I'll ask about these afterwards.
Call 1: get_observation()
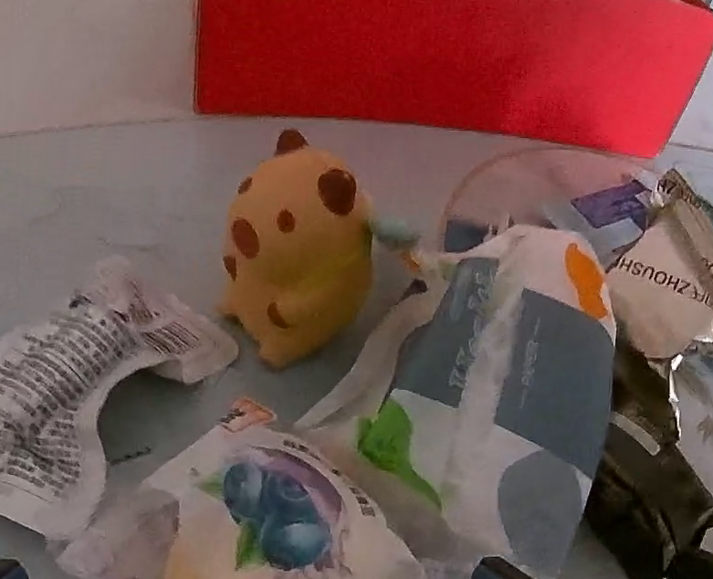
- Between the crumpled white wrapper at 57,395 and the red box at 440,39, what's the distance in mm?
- Best guess: 239 mm.
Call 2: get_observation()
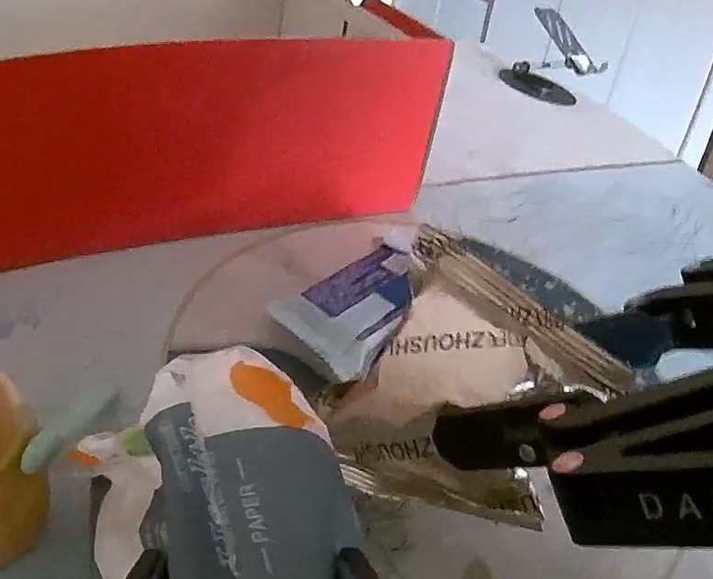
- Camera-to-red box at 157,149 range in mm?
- Estimated at 294 mm.
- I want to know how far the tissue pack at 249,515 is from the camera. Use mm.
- About 130 mm.
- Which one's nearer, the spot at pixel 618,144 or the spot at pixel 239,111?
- The spot at pixel 239,111.
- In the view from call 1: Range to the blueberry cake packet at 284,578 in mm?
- The depth is 124 mm.
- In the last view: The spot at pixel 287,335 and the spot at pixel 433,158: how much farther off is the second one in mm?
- By about 172 mm.
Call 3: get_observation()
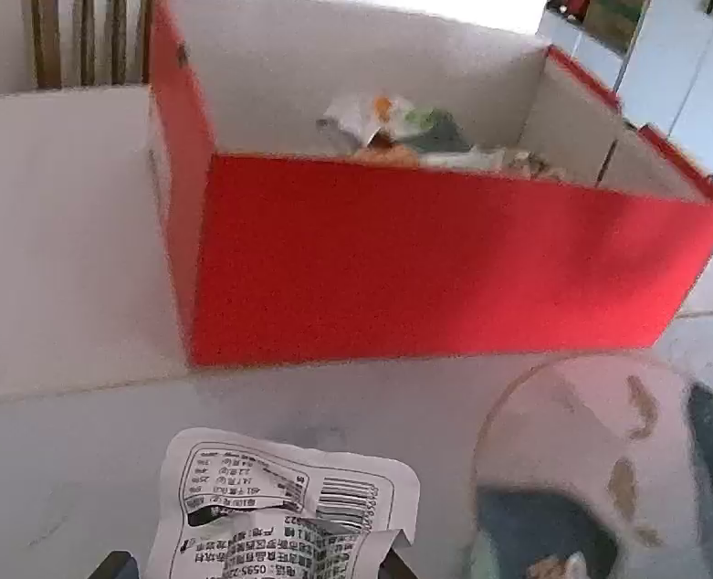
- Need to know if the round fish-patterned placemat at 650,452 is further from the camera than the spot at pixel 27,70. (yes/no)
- No
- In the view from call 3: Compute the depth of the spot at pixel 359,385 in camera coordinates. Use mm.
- Close to 308 mm.
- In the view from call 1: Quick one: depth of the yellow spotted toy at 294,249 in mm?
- 195 mm or so.
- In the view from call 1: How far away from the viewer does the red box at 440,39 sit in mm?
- The depth is 318 mm.
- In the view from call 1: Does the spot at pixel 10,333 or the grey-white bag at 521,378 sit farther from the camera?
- The spot at pixel 10,333 is more distant.
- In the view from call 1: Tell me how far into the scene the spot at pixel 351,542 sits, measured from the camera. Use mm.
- The depth is 144 mm.
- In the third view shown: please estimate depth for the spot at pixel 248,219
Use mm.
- Somewhere near 246 mm.
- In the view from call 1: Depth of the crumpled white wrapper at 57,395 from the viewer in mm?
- 191 mm from the camera.
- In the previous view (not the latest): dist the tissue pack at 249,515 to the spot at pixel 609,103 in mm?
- Roughly 2480 mm in a straight line.
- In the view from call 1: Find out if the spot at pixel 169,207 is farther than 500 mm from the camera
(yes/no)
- No
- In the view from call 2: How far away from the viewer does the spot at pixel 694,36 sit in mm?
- Its depth is about 1924 mm.
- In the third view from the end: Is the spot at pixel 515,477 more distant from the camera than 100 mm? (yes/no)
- Yes
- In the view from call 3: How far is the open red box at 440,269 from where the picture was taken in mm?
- It's about 291 mm away.
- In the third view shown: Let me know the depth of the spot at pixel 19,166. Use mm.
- Looks like 388 mm.
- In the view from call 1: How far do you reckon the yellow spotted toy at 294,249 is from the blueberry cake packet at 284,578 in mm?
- Looks like 98 mm.
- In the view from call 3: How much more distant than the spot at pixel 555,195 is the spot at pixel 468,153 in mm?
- Around 70 mm deeper.
